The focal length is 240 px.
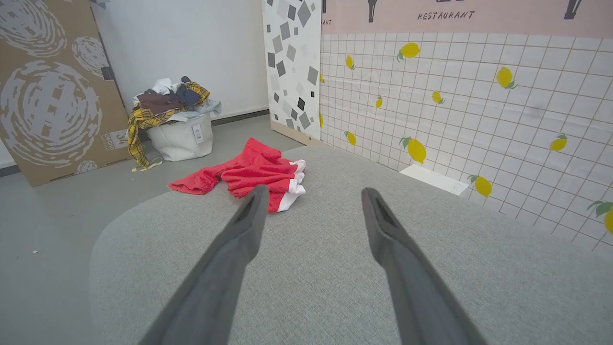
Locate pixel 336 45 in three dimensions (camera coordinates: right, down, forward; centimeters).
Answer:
(14.3, -57.7, 107.2)

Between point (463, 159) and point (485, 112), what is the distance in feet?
0.565

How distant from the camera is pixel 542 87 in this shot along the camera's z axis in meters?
0.600

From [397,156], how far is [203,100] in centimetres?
106.9

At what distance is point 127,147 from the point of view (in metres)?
1.389

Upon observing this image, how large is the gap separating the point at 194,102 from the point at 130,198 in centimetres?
57.9

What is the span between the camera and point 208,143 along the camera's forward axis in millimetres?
1464

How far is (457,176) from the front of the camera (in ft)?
2.787

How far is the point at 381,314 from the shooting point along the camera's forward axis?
22.1 centimetres

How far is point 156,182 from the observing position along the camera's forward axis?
4.017ft

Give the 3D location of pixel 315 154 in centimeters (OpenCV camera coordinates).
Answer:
(2.3, -4.3, 57.0)

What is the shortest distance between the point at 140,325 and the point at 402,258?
0.962 feet

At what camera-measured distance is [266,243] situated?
310mm

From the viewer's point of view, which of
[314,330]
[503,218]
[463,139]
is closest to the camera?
[314,330]

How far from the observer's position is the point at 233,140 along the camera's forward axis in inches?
65.30

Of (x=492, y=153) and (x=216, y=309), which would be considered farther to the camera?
(x=492, y=153)

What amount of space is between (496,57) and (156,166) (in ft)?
5.291

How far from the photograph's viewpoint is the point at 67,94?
3.671 feet

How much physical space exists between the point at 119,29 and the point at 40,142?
754 millimetres

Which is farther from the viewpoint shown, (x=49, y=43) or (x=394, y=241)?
(x=49, y=43)

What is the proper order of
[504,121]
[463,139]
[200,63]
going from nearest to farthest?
[504,121]
[463,139]
[200,63]

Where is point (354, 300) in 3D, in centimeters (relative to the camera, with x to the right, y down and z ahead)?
(4.8, 12.8, 23.4)

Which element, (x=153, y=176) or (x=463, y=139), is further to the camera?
(x=153, y=176)
